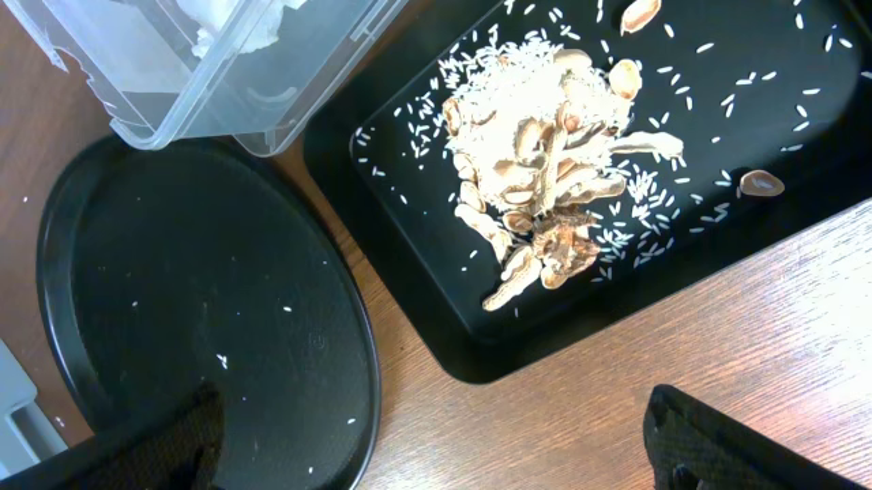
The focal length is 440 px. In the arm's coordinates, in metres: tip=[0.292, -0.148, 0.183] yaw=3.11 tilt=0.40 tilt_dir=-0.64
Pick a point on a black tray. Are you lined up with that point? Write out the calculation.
Black tray: at (416, 240)
Spot straight below the gripper: (530, 249)
Error right in the picture ≈ -0.077 m
Error up in the picture ≈ -0.004 m
Picture right, in the arm's axes = (cos(yaw), sin(yaw)) = (cos(3.11), sin(3.11)) = (-1.000, 0.032)
Picture up, in the arm's axes = (-sin(yaw), cos(yaw)) = (-0.032, -1.000)
Move = error right × picture right + error up × picture up = -0.077 × (-1.000, 0.032) + (-0.004) × (-0.032, -1.000) = (0.077, 0.002) m
Target = tip + move = (0.292, -0.148) + (0.077, 0.002) = (0.369, -0.146) m
Distance to move = √(0.077² + 0.002²) = 0.077 m
Lined up (within 0.02 m)? 0.077 ≥ 0.02, so no
